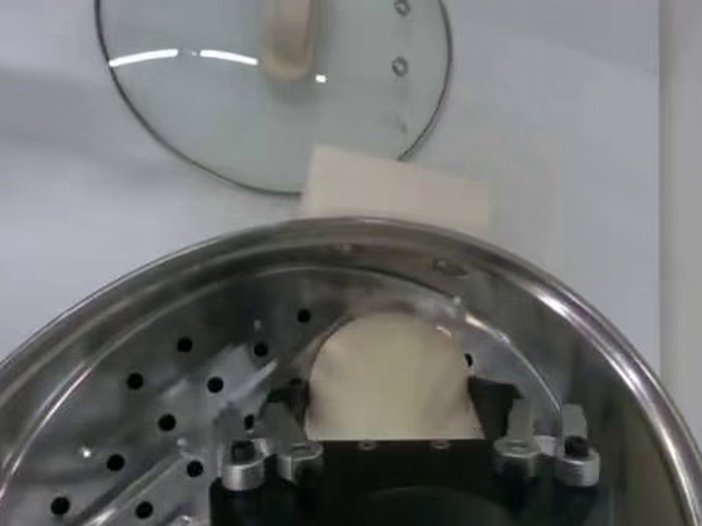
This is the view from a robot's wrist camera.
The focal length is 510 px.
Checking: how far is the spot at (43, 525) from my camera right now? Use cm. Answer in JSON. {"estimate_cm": 20.2}
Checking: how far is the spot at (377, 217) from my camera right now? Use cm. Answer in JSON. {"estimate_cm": 19.8}
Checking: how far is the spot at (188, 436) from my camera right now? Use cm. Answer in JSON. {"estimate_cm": 21.9}
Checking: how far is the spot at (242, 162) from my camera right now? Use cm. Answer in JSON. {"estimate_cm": 39.3}
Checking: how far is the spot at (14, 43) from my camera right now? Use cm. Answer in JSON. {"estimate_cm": 37.9}
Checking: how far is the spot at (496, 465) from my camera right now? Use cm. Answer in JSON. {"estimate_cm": 15.0}
